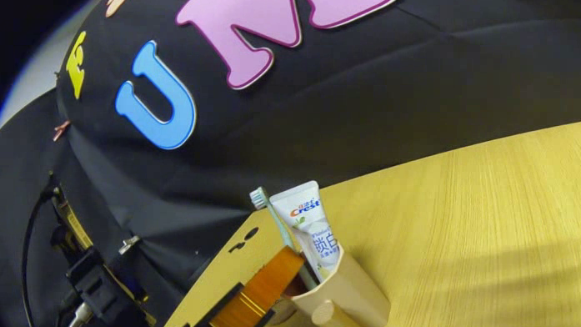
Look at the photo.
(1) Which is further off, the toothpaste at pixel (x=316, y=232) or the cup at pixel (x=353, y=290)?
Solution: Checking the toothpaste at pixel (x=316, y=232) against the cup at pixel (x=353, y=290), the farther from the camera turns out to be the toothpaste.
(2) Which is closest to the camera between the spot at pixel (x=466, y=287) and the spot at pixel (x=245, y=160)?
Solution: Between the spot at pixel (x=466, y=287) and the spot at pixel (x=245, y=160), the lens is nearest to the spot at pixel (x=466, y=287).
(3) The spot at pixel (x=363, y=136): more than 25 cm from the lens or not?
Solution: yes
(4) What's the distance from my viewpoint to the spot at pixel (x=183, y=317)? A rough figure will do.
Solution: Looking through the camera, the spot at pixel (x=183, y=317) is about 53 cm away.
